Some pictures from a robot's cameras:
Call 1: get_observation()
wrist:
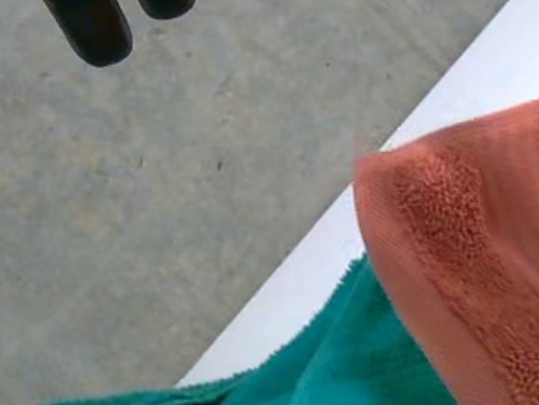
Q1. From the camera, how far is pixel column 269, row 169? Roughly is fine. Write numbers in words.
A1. six hundred eighteen millimetres

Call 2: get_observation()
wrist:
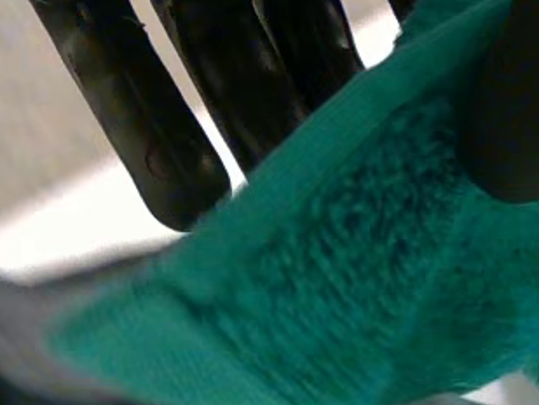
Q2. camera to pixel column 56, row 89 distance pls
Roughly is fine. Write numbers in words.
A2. six hundred sixty-five millimetres

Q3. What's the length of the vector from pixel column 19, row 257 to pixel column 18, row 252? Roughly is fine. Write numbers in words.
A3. sixteen millimetres

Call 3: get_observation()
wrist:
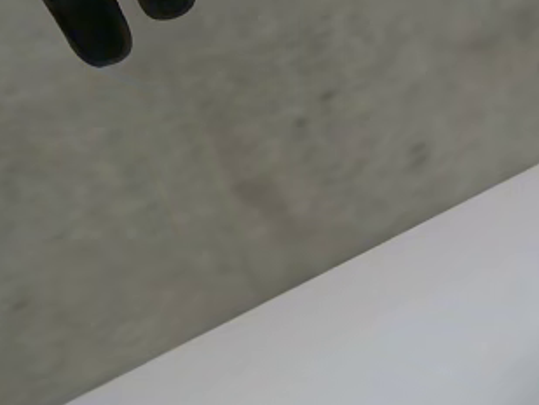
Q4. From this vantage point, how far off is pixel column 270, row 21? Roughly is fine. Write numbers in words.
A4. six hundred eighty-two millimetres

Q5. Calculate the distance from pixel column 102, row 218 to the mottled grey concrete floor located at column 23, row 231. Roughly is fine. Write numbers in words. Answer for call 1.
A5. sixty-one millimetres

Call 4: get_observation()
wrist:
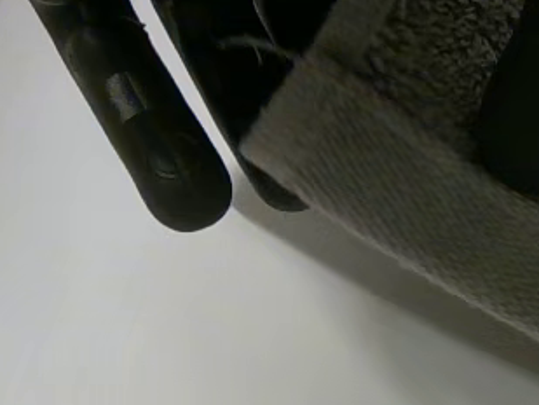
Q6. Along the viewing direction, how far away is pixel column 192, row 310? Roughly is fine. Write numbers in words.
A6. three hundred four millimetres

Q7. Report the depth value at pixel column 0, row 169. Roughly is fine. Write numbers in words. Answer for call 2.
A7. six hundred seventy-two millimetres

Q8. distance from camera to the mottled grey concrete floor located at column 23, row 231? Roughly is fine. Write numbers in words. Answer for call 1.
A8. five hundred ninety-two millimetres

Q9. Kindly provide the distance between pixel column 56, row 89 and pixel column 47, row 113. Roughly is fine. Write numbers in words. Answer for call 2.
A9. twenty-four millimetres

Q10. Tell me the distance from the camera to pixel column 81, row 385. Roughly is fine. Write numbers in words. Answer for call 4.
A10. three hundred forty-eight millimetres

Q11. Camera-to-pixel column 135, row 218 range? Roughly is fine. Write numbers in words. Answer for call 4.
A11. three hundred sixty-nine millimetres

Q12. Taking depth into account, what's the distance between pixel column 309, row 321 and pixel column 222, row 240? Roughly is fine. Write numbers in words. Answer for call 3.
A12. one hundred thirty-nine millimetres

